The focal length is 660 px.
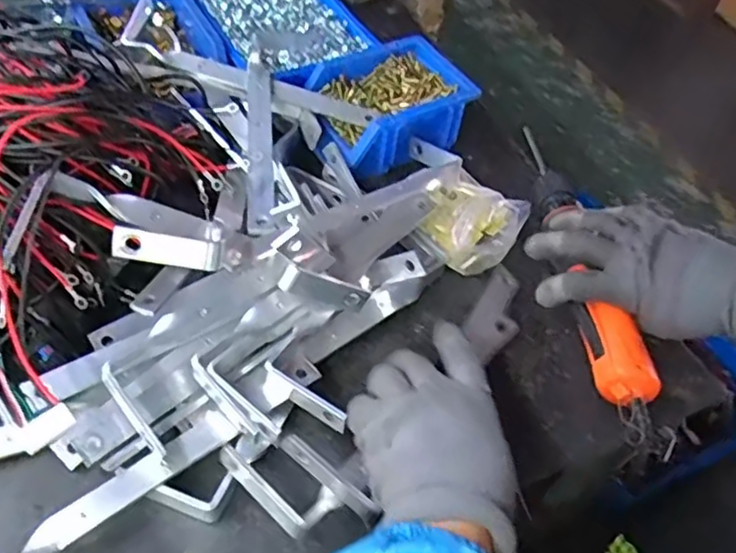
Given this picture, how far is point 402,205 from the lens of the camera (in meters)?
0.562

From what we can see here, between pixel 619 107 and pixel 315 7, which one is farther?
pixel 619 107

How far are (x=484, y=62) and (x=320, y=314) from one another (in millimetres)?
1855

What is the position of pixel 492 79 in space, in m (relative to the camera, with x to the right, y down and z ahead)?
(0.401, -0.632, 2.117)

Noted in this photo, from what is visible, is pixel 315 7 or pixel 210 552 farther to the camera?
pixel 315 7

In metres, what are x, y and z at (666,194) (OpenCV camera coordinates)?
(0.839, -0.231, 1.851)

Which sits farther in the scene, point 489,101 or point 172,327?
point 489,101

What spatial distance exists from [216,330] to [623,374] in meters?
0.297

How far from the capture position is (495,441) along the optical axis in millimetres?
380

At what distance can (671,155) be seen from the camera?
1.886 m

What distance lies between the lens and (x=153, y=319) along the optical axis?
1.578ft

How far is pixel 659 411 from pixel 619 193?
149.3cm

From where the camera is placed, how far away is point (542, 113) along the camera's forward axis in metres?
2.085

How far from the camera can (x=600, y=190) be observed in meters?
1.901

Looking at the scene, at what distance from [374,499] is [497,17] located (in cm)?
239.5

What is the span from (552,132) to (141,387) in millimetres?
1742

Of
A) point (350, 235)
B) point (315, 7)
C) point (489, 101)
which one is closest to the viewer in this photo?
point (350, 235)

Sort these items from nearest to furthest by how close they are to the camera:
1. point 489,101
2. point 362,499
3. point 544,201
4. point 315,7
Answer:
point 362,499
point 544,201
point 315,7
point 489,101

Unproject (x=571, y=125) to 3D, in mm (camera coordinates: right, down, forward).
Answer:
(638, -473, 2070)

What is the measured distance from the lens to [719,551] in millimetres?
481

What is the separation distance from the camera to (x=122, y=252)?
1.373 ft

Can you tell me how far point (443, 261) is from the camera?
0.555 metres

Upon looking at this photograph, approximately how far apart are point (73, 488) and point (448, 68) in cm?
48.6
